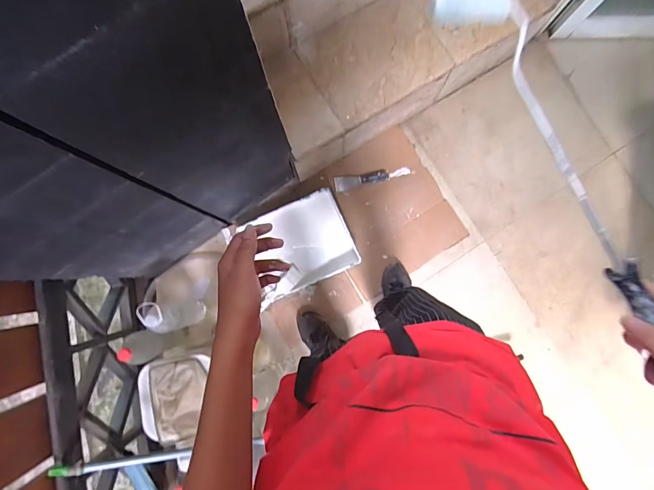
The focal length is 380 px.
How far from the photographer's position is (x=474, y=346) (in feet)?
1.48

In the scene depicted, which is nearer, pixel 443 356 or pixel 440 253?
pixel 443 356

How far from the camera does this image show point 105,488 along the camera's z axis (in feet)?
3.46

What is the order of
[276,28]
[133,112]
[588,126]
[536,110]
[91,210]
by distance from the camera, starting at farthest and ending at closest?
[588,126], [276,28], [91,210], [133,112], [536,110]

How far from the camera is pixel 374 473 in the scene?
0.846ft

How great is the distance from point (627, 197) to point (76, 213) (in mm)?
1658

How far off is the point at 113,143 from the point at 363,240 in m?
0.88

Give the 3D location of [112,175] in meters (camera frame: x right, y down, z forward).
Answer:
(-0.358, -0.117, 0.670)

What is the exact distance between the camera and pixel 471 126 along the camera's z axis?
4.429 ft

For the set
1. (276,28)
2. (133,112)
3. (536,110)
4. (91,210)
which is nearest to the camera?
(536,110)

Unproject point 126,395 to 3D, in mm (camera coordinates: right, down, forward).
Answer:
(-610, 464, 1217)

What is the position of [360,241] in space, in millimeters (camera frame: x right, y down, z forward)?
(124, -11, 1340)

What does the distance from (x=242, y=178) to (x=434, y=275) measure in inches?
29.29

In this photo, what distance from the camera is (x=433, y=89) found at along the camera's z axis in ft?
3.93

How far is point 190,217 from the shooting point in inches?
42.35

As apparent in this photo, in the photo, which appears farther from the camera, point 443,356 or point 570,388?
point 570,388

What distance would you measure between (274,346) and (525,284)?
913 mm

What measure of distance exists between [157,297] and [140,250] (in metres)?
0.32

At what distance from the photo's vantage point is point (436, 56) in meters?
1.12

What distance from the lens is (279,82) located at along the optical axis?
1.11 m

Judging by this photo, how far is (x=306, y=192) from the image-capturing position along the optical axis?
1.34 m

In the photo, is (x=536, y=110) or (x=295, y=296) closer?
(x=536, y=110)

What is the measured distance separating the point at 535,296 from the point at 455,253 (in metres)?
0.32
